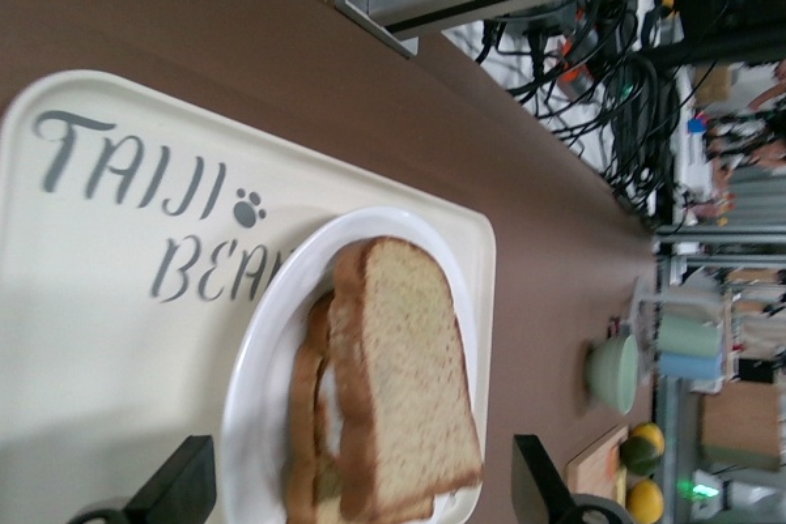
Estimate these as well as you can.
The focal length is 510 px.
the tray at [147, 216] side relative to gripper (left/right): left
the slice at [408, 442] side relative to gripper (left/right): right
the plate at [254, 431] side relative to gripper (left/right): left
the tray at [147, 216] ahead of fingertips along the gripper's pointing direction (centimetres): 5.4
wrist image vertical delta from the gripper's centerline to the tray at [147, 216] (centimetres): 7.4 up
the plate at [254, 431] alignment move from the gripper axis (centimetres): 6.2 left, 3.5 down
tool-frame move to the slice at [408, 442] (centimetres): 1.6 right, 3.5 down, 7.7 forward
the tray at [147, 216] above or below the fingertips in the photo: above
